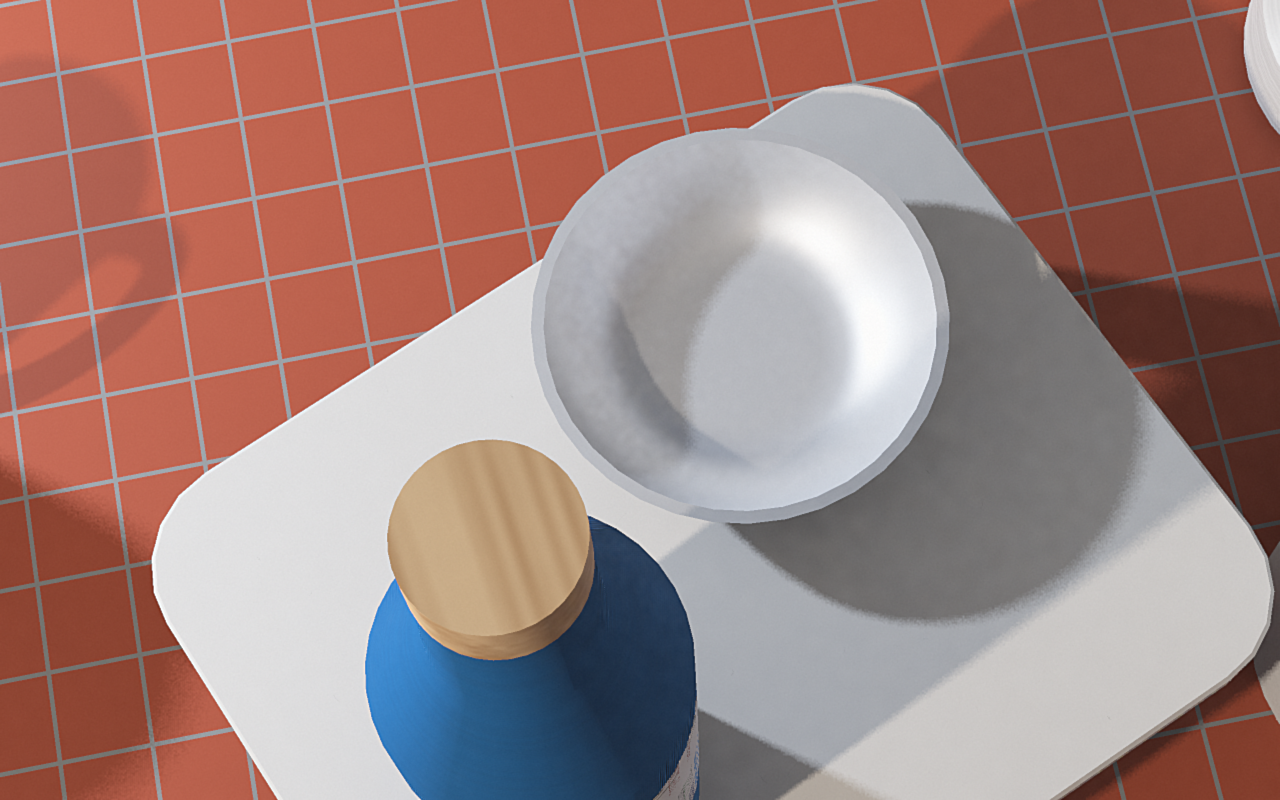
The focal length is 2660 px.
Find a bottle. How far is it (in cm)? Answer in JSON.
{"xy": [527, 642], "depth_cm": 39.7}
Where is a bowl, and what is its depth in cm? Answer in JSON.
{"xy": [740, 325], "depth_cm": 64.1}
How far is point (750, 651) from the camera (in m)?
0.621
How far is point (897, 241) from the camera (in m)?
0.631
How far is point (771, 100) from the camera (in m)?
0.757
